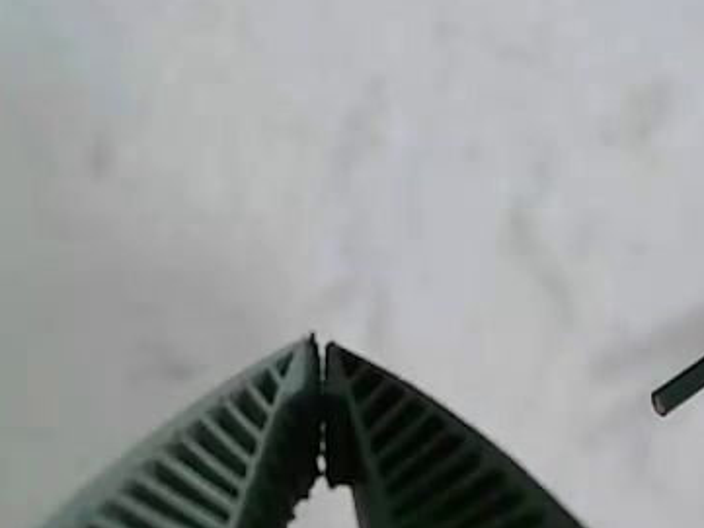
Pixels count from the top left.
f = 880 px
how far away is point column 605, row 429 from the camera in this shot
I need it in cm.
16.0
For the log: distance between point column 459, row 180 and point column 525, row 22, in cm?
3.5
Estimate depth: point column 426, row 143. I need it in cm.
17.1
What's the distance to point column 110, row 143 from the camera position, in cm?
17.9
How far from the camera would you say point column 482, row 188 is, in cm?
16.9
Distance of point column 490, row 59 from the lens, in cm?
17.2
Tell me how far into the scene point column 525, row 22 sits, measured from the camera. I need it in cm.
17.3
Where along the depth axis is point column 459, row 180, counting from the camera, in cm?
16.9
